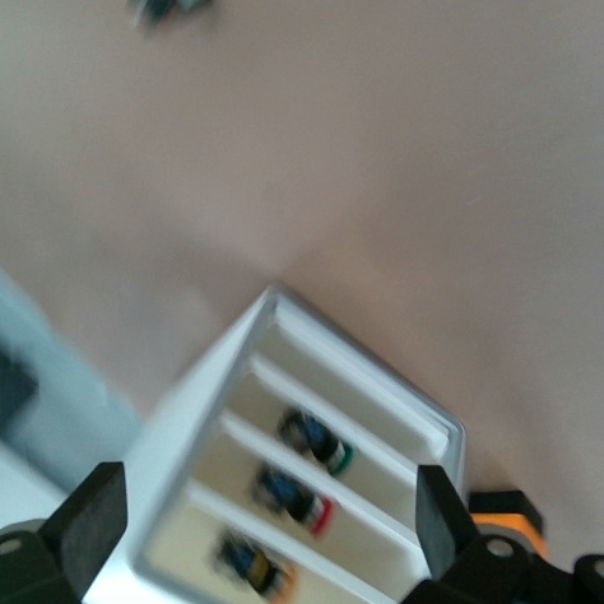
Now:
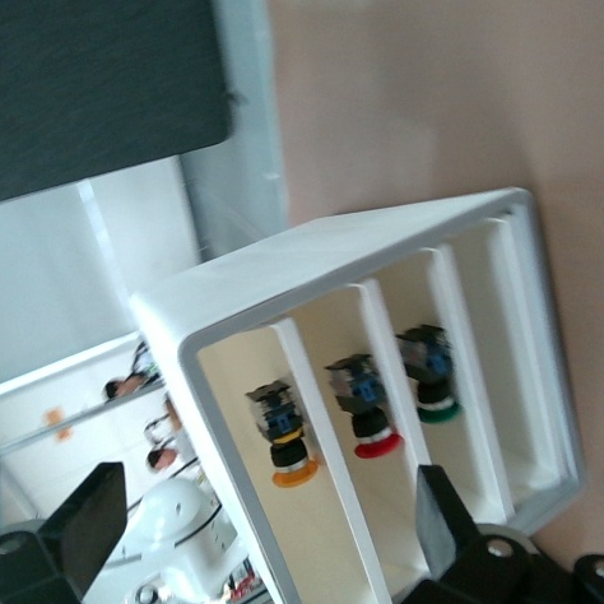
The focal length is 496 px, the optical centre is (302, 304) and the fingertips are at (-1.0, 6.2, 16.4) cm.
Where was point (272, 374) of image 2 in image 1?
[210, 528]
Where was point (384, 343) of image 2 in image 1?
[269, 445]
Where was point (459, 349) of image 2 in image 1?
[317, 409]
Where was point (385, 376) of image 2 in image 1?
[285, 465]
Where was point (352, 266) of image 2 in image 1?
[207, 414]
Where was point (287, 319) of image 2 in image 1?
[190, 480]
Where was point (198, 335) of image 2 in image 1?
[142, 546]
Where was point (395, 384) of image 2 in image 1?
[296, 465]
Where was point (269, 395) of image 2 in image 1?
[223, 547]
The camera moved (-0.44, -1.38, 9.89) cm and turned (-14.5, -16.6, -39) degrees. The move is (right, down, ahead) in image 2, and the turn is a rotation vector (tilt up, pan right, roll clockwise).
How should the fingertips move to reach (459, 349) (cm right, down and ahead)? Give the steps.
Match in image 1: (317, 409)
Lens distortion: small
Without the rotation = (317, 409) rotated by (14.5, 16.6, 39) degrees = (423, 326)
Parallax in x = 423 - 459 = -36 px
Pixels from centre = 423 - 302 = 121 px
Depth = (focal length * move right - pixels from centre * move ahead) / parallax = (496 * (-0.44) - 121 * 9.89) / (-36) = (-218.24 - 1196.69) / (-36) = -1414.93 / (-36) = 39.3 cm
Right of the camera = (x - centre x) * depth / focal length = (459 - 302) * 39.3 / 496 = 12.4 cm
Down from the camera = (y - centre y) * depth / focal length = (349 - 304) * 39.3 / 496 = 3.6 cm
Offset = (right, down, depth) - fingertips = (12.4, 3.6, 39.3) - (-1.0, 6.2, 16.4) = (13.4, -2.6, 22.9) cm
Is that point where the fingertips would close? no
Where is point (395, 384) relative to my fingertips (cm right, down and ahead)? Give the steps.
Match in image 1: (296, 465)
Lens distortion: small
Without the rotation = (296, 465) rotated by (14.5, 16.6, 39) degrees = (372, 352)
Parallax in y = 352 - 384 = -32 px
Pixels from centre = 352 - 304 = 48 px
Depth = (focal length * move down - pixels from centre * move ahead) / parallax = (496 * (-1.38) - 48 * 9.89) / (-32) = (-684.48 - 474.72) / (-32) = -1159.2 / (-32) = 36.2 cm
Right of the camera = (x - centre x) * depth / focal length = (395 - 302) * 36.2 / 496 = 6.8 cm
Down from the camera = (y - centre y) * depth / focal length = (384 - 304) * 36.2 / 496 = 5.8 cm
Offset = (right, down, depth) - fingertips = (6.8, 5.8, 36.2) - (-1.0, 6.2, 16.4) = (7.8, -0.4, 19.8) cm
Is that point where the fingertips would close? no
